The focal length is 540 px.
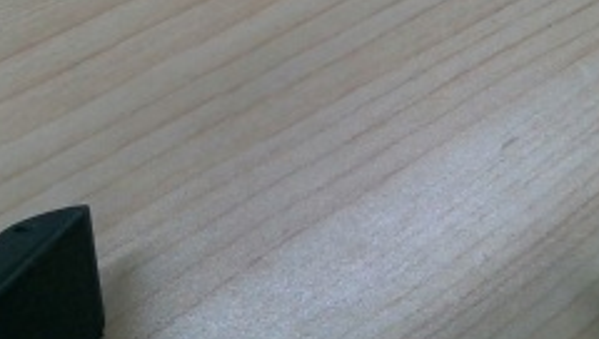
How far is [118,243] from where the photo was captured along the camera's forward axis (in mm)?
127

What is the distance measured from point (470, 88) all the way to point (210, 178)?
74mm

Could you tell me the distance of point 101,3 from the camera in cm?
15.8

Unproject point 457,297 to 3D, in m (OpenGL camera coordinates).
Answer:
(0.036, -0.029, -0.122)

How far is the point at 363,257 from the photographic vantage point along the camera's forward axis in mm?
127

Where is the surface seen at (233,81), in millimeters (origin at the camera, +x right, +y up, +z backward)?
(-18, 23, -145)

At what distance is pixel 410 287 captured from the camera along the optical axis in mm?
123

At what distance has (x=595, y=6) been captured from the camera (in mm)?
159

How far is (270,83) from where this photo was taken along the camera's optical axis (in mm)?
145

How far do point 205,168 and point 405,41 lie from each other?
6.6cm

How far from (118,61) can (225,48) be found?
0.03m

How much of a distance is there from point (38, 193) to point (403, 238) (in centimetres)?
8.8

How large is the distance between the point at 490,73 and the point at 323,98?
1.89 inches

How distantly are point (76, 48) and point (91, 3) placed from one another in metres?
0.02

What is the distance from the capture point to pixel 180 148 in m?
0.14

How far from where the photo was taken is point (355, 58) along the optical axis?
149mm

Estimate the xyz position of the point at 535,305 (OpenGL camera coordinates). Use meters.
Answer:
(0.054, -0.031, -0.122)

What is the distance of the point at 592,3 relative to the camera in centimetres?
15.9
